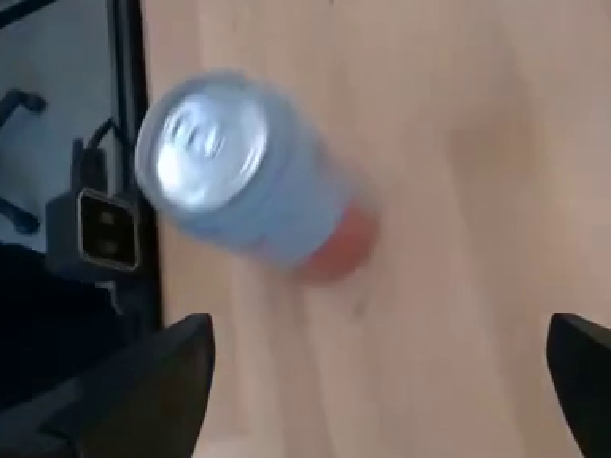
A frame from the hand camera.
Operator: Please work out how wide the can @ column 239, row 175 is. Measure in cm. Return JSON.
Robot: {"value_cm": 5.7}
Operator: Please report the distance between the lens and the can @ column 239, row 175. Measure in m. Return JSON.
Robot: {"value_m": 0.175}
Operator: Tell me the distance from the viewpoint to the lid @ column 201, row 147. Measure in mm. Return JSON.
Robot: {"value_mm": 181}
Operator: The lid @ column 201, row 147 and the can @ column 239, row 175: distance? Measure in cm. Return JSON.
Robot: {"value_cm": 2.0}
